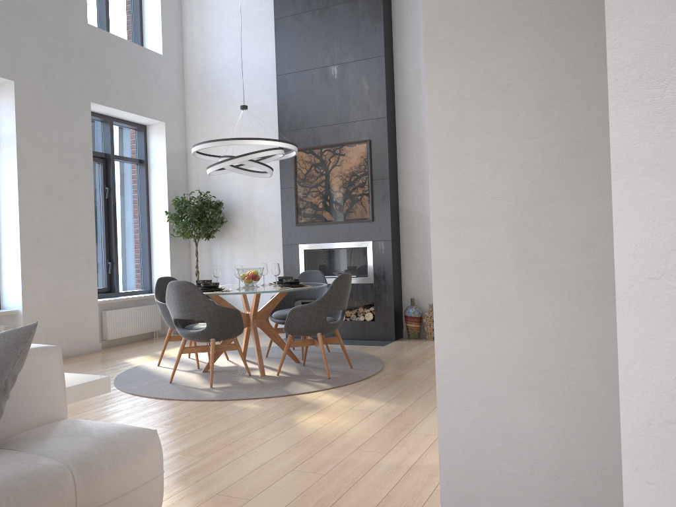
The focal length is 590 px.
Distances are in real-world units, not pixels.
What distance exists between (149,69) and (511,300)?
285 inches

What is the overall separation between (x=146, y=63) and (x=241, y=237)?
2.68 metres

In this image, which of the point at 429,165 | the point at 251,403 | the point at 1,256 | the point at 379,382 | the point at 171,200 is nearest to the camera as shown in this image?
the point at 429,165

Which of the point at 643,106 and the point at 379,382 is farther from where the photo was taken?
the point at 379,382

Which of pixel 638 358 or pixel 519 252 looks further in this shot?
pixel 519 252

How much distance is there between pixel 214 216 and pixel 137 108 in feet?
5.70

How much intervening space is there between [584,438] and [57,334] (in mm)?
6031

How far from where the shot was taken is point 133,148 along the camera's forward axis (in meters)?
8.29

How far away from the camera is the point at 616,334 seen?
75.5 inches

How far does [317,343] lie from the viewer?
16.8ft

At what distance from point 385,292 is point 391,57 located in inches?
113

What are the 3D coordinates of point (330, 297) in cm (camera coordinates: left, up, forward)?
(6, -37, 497)

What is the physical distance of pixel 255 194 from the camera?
815 centimetres

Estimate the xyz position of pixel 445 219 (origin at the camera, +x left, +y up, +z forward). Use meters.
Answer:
(-0.39, 0.12, 2.15)

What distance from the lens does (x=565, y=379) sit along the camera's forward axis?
1.99 m

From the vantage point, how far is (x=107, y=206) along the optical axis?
7.79 meters

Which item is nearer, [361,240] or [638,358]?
[638,358]

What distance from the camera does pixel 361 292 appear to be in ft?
23.4

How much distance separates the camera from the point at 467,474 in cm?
213

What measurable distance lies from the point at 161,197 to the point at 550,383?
23.5 feet

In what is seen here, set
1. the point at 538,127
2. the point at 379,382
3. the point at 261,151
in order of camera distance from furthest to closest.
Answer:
the point at 261,151 > the point at 379,382 > the point at 538,127

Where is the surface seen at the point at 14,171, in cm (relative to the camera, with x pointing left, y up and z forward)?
(340, 86, 615)

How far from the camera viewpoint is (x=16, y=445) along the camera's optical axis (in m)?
2.08
